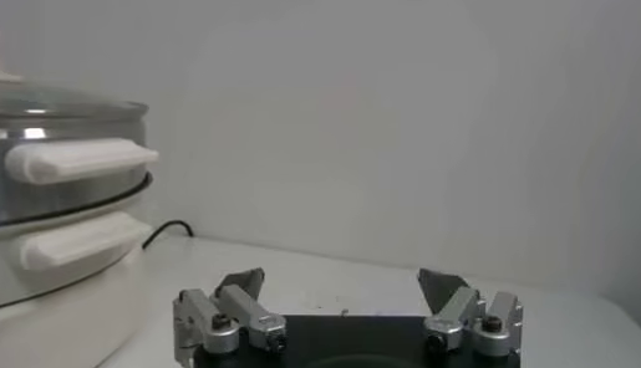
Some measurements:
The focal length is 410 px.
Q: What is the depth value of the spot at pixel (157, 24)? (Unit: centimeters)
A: 62.3 cm
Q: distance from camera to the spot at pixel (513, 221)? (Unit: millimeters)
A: 547 mm
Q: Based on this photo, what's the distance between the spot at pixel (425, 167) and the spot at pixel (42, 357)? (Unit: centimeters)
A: 46.3 cm
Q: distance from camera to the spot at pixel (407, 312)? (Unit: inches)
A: 18.6 in
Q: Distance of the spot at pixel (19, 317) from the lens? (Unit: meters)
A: 0.278 m
